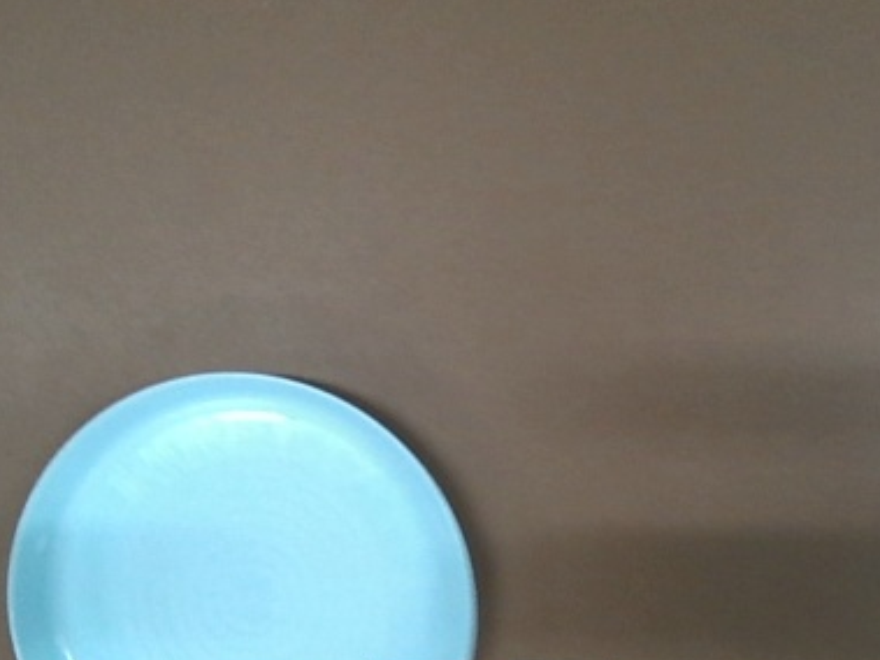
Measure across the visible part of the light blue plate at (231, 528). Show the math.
Real span ≈ 17.7 cm
Edge pixels: (12, 632), (435, 484)
Apparent span = √((435 - 12)² + (632 - 484)²) = 448 px
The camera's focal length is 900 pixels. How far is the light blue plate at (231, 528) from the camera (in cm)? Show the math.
Depth = focal length · real span / apparent span = 900 · 17.7 / 448 = 35.6 cm
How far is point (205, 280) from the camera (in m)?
0.354
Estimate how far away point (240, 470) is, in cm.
35.1
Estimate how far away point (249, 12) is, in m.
0.344
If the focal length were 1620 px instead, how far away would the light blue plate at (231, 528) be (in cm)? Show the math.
Depth = focal length · real span / apparent span = 1620 · 17.7 / 448 = 64.0 cm
